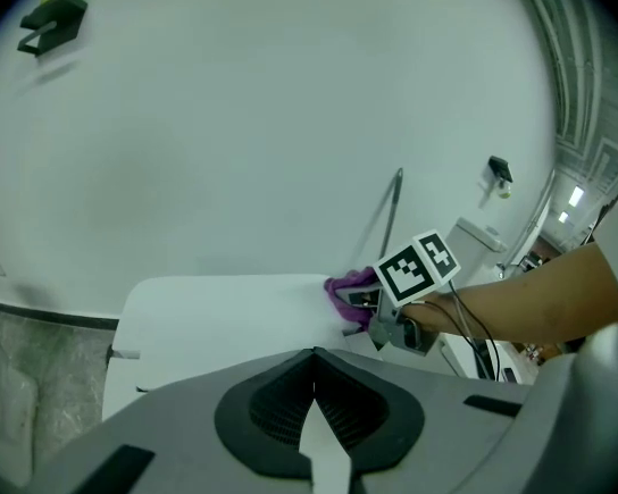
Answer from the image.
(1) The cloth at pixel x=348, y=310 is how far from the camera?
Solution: 0.285 m
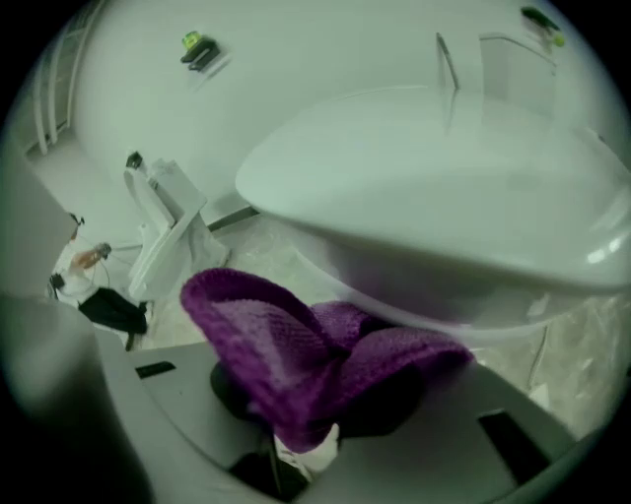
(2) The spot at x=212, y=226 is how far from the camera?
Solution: 1.337 m
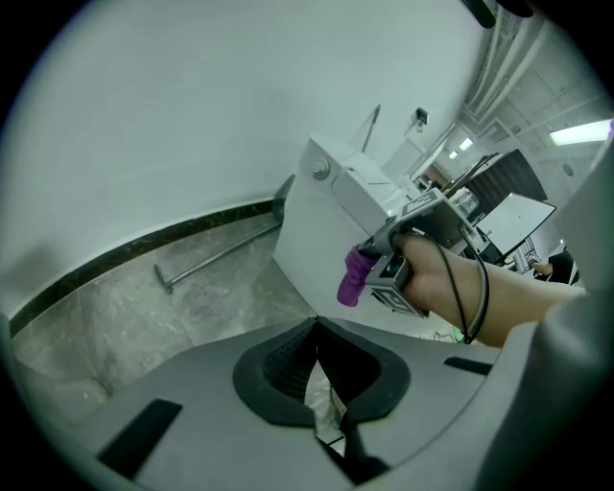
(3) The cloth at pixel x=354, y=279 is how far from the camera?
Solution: 0.265 m
